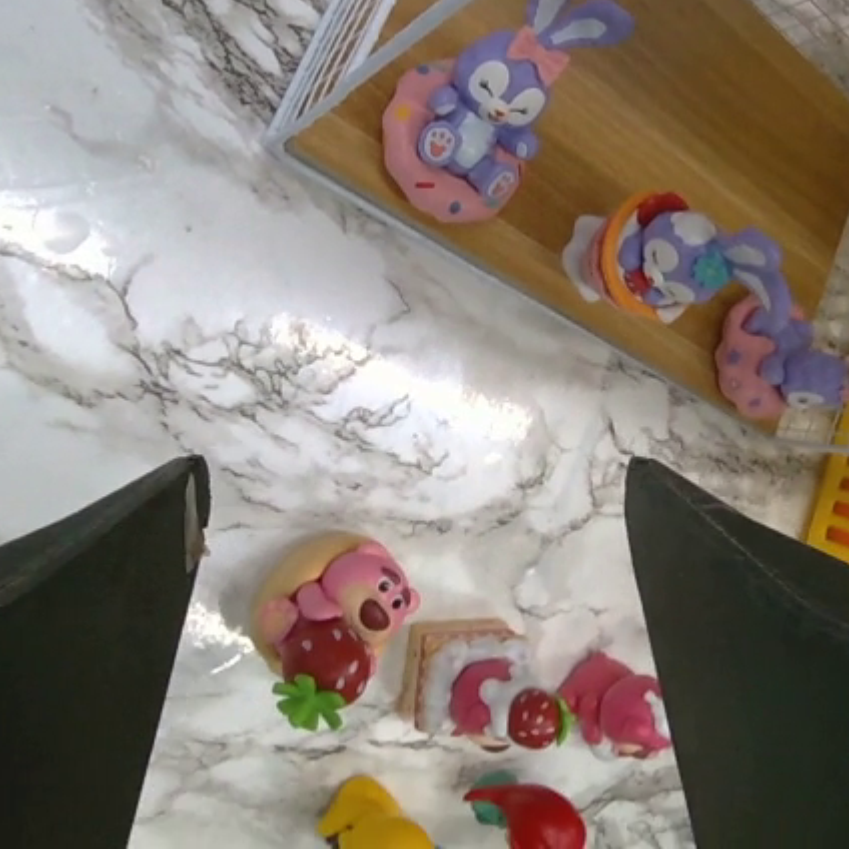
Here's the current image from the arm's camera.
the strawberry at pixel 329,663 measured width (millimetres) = 28
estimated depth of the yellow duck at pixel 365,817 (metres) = 0.31
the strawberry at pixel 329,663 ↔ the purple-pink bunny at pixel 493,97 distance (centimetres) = 20
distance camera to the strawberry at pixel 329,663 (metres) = 0.26
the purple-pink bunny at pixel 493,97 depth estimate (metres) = 0.28
